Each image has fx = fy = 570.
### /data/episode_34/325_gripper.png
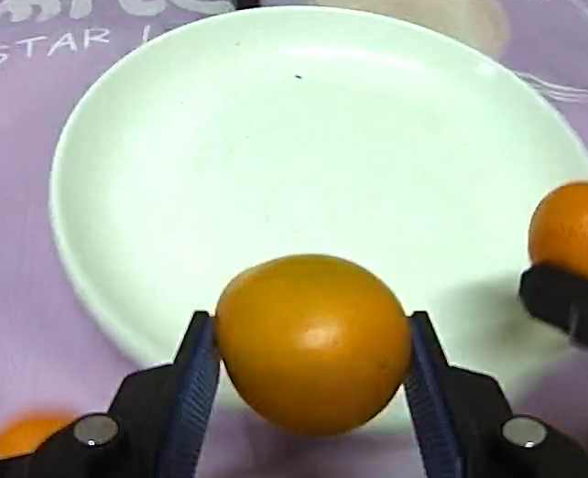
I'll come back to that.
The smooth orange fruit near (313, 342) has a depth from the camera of 103 mm.
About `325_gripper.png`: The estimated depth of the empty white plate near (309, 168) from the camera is 278 mm.
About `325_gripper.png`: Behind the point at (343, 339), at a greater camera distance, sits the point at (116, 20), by 233 mm.
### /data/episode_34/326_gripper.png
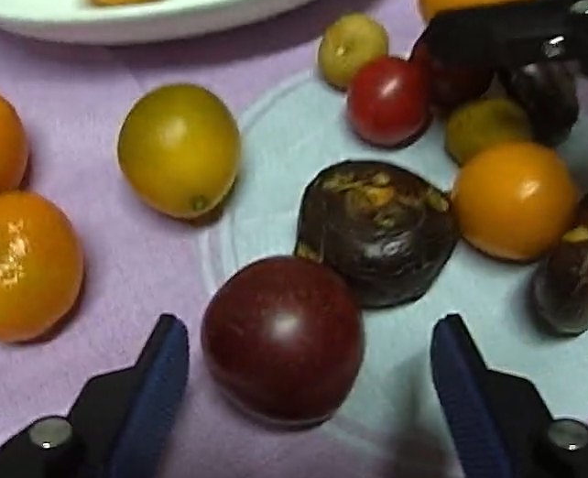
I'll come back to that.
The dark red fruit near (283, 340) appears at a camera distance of 119 mm.
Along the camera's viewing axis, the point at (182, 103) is 157 mm out.
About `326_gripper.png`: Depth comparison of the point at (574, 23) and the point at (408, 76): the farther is the point at (408, 76).
